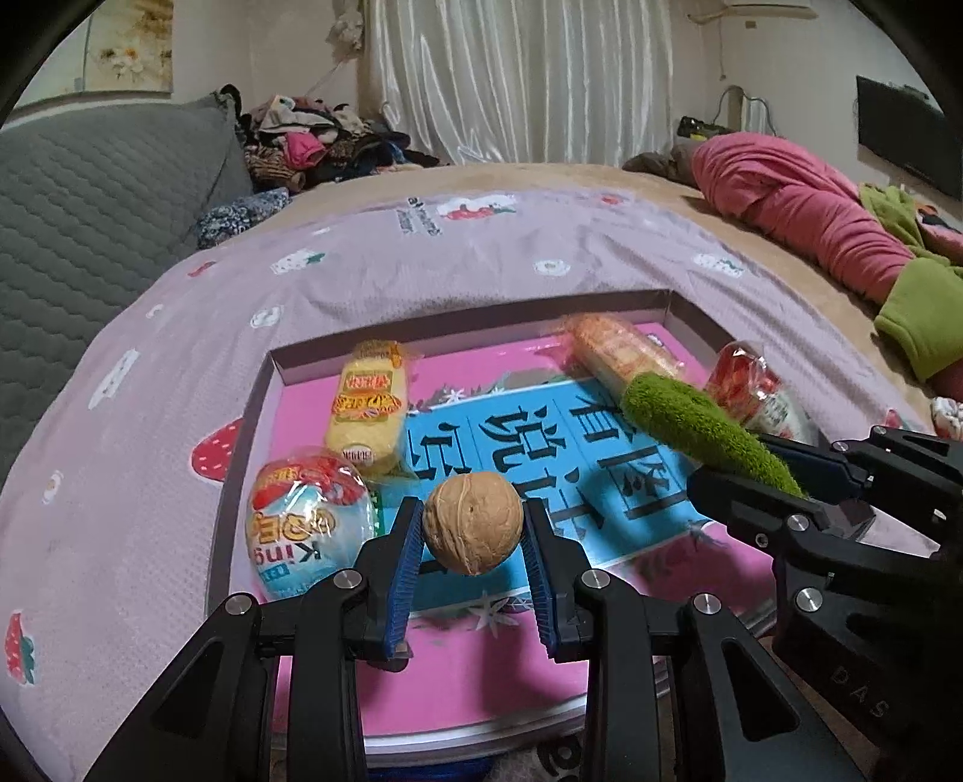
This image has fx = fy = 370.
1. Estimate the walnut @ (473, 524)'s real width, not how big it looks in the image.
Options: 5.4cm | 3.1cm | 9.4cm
3.1cm
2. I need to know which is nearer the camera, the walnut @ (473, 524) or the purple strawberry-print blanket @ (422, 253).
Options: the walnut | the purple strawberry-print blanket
the walnut
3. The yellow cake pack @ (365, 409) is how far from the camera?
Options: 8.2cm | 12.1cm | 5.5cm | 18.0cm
18.0cm
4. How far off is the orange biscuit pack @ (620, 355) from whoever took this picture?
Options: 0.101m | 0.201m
0.201m
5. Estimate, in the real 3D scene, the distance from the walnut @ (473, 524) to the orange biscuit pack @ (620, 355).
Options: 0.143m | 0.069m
0.143m
